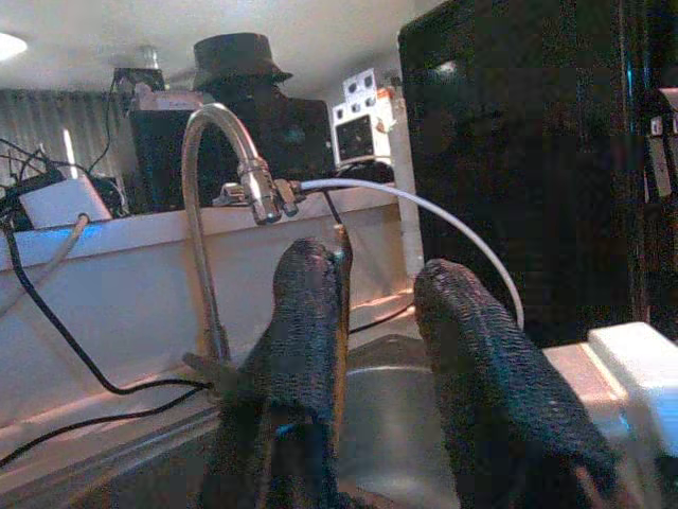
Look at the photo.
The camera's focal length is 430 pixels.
<question>Would you say the surface at 155,444 lies more than 70cm from where the camera is?</question>
<answer>No.</answer>
<question>the surface at 92,440 or the surface at 412,55 nearer to camera</question>
<answer>The closer one is the surface at 92,440.</answer>
<question>Tell me the distance between the camera and the surface at 637,161.</question>
<answer>Its depth is about 39.1cm.</answer>
<question>the depth at the surface at 207,435?</question>
<answer>45.7cm from the camera.</answer>
<question>How far apart are the surface at 92,440 and the surface at 637,161 in real space, point to point?</question>
<answer>60.8cm or so.</answer>
<question>farther from camera: the surface at 171,386 or the surface at 221,51?</question>
<answer>The surface at 221,51, by depth.</answer>
<question>If I drew a straight line from the surface at 171,386 to the surface at 207,435, how long would it be?</question>
<answer>About 8.5cm, straight-line.</answer>
